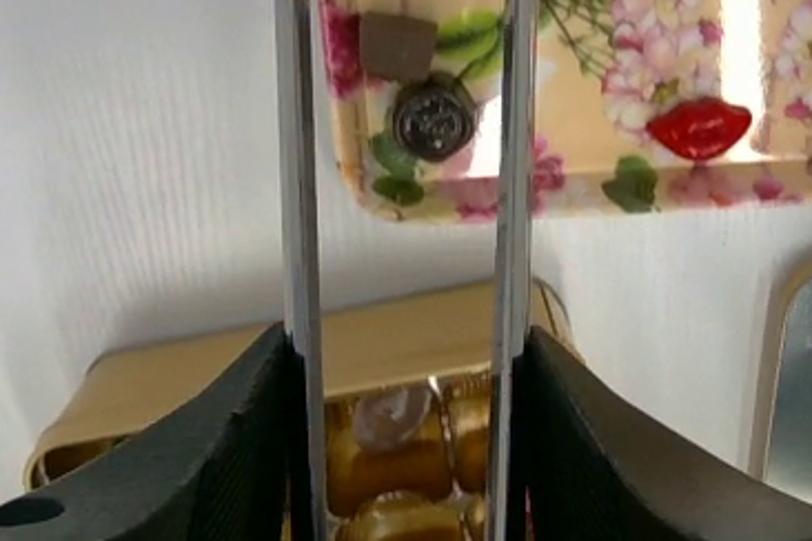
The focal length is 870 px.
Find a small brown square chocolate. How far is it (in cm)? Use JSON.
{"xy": [396, 43], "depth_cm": 25.8}
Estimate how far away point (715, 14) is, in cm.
27.3
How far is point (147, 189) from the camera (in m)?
0.30
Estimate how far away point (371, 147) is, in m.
0.29
